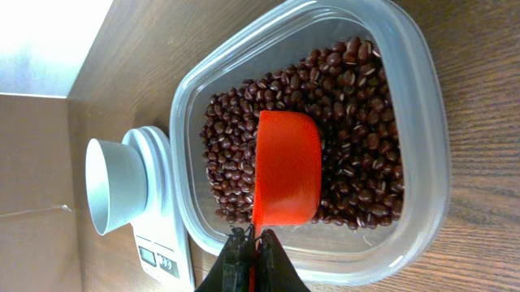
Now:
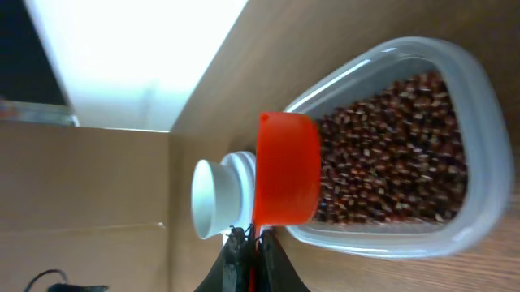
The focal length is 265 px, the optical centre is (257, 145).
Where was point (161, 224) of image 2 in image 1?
[65, 206]
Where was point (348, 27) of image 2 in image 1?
out of view
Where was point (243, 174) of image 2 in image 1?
[148, 156]
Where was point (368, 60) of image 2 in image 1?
[281, 17]
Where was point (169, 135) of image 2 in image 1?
[67, 102]
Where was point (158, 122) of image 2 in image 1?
[51, 84]
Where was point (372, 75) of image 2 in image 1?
[287, 39]
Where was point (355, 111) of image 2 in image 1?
[268, 86]
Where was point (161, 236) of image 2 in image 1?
[67, 219]
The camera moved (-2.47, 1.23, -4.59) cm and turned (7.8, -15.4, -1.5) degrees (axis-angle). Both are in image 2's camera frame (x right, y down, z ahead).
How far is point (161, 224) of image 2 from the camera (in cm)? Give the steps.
Match in image 1: (65, 206)
Lens distortion: small
With the camera's turn undone = (65, 206) rotated by (-7.8, 15.4, 1.5) degrees = (151, 230)
Parallax in x = 151 - 161 = -10 px
Pixels from centre = 151 - 257 = -106 px
Depth = (focal length × move right - pixels from centre × move ahead) / parallax = (265 × (-2.47) - (-106) × (-4.59)) / (-10) = (-654.55 - 486.54) / (-10) = -1141.09 / (-10) = 114.1 cm
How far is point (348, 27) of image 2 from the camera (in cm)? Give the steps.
Match in image 1: out of view, so can't triangulate
Depth by eye ≈ 27.4 cm
